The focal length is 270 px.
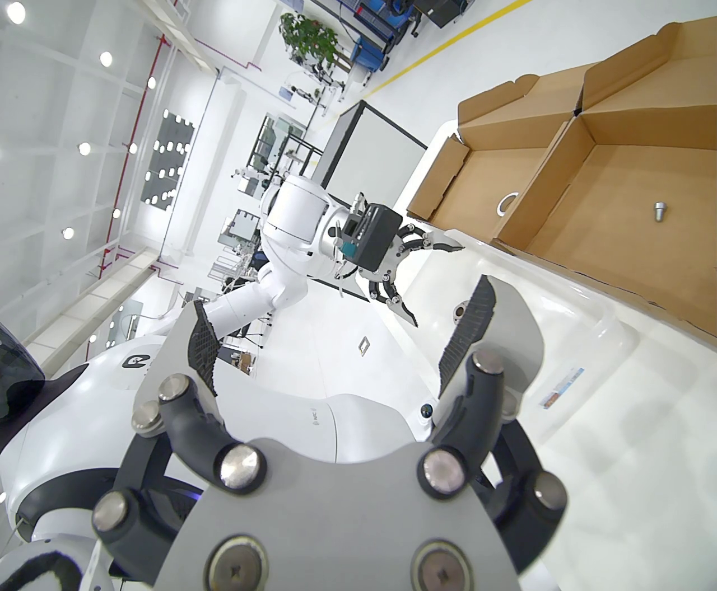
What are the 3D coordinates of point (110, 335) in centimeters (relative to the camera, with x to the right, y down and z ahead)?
(-489.1, 97.7, 557.0)

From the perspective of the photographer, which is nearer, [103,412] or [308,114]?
[103,412]

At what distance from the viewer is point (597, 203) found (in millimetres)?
355

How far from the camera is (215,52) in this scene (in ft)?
14.957

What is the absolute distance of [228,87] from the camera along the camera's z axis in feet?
15.802

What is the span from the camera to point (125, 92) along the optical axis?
4415mm

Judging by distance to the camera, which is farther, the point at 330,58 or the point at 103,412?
the point at 330,58

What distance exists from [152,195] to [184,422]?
6.938 m

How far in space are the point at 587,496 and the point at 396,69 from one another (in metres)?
4.925

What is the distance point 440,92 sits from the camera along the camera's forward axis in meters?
2.430

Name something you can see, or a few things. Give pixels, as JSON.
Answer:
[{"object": "white ring", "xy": [507, 203]}]

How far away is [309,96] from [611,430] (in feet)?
18.877

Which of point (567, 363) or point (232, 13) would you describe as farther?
point (232, 13)

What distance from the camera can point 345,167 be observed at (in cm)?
99.3

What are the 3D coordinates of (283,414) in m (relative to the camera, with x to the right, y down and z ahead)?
(-0.101, 0.215, 0.458)

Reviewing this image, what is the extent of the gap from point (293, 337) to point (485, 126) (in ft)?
12.272

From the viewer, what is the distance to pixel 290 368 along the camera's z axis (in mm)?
3645

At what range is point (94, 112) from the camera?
4004mm
